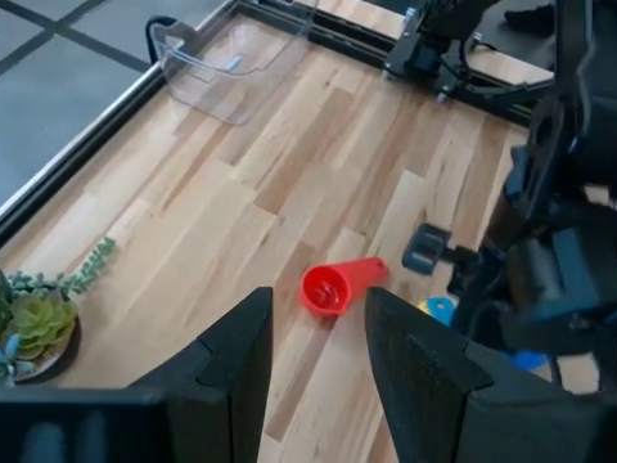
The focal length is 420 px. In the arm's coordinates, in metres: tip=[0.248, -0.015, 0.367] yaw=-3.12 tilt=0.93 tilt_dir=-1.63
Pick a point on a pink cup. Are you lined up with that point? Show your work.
Pink cup: at (329, 286)
Spot straight below the gripper: (260, 454)
Offset right in the image ≈ 0.078 m
Offset up in the image ≈ 0.184 m
Image right, in the arm's axes = (cos(yaw), sin(yaw)) = (cos(-3.12), sin(-3.12)) = (-1.000, -0.022)
Image up, in the arm's axes = (-sin(yaw), cos(yaw)) = (0.022, -1.000)
Move = offset right · image right + offset up · image up = 0.078 · (-1.000, -0.022) + 0.184 · (0.022, -1.000) = (-0.074, -0.186) m
New position = tip + move = (0.248, -0.015) + (-0.074, -0.186) = (0.174, -0.201) m
Length of the move = √((-0.074)² + (-0.186)²) = 0.200 m
Lined up (within 0.02 m)? 0.200 ≥ 0.02, so no
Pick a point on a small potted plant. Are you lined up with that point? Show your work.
Small potted plant: at (16, 323)
Spot straight below the gripper: (260, 454)
Offset right in the image ≈ -0.238 m
Offset up in the image ≈ 0.098 m
Image right, in the arm's axes = (cos(yaw), sin(yaw)) = (cos(-3.12), sin(-3.12)) = (-1.000, -0.022)
Image up, in the arm's axes = (-sin(yaw), cos(yaw)) = (0.022, -1.000)
Move = offset right · image right + offset up · image up = -0.238 · (-1.000, -0.022) + 0.098 · (0.022, -1.000) = (0.240, -0.093) m
New position = tip + move = (0.248, -0.015) + (0.240, -0.093) = (0.488, -0.108) m
Length of the move = √(0.240² + (-0.093)²) = 0.257 m
Lined up (within 0.02 m)? 0.257 ≥ 0.02, so no
